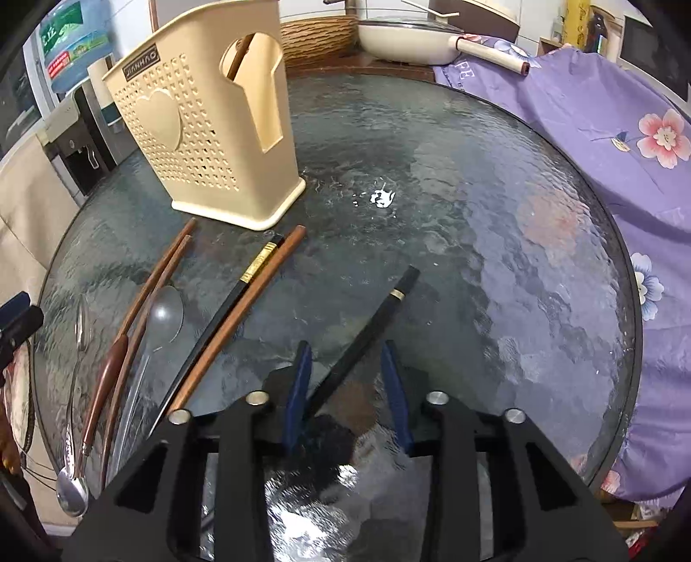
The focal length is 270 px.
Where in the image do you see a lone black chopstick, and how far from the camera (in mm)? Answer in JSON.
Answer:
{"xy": [372, 329], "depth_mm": 141}

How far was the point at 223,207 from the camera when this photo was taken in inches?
7.35

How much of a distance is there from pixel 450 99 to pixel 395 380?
0.45m

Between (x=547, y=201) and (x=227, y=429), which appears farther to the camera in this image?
(x=547, y=201)

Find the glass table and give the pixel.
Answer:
(497, 260)

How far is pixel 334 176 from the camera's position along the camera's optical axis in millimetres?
220

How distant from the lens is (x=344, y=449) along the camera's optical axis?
10.7 centimetres

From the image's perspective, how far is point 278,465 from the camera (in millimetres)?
103

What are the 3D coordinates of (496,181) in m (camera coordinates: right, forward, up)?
(0.142, 0.208, 0.091)

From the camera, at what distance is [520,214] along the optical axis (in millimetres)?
184

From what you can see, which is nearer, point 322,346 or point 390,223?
point 322,346

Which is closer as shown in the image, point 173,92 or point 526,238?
point 173,92

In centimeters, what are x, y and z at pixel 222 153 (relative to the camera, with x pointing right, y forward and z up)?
(-7.4, 13.5, 7.5)

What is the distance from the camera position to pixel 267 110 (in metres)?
0.14

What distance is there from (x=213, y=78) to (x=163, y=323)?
6.02 inches

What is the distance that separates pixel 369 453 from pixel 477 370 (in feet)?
0.23

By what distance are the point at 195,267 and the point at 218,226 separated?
0.04 meters

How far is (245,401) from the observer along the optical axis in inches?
2.91

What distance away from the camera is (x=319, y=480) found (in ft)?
0.32

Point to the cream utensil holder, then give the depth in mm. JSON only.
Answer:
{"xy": [207, 130], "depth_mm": 119}
